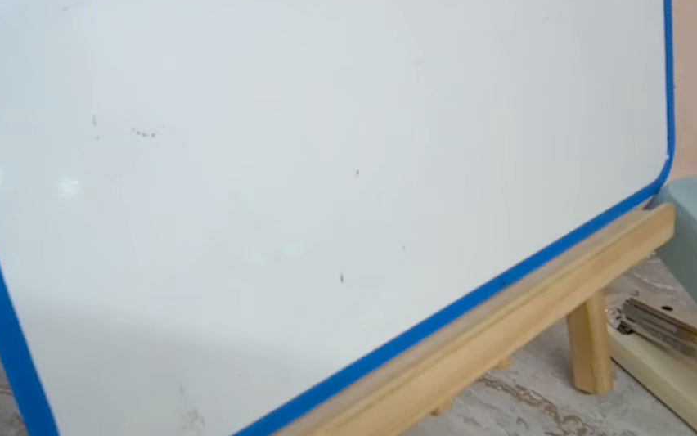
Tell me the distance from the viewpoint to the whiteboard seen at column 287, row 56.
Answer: Roughly 5.9 inches.
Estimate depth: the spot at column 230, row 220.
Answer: About 5.7 inches from the camera.
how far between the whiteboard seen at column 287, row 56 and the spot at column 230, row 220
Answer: 1.8 inches or so.
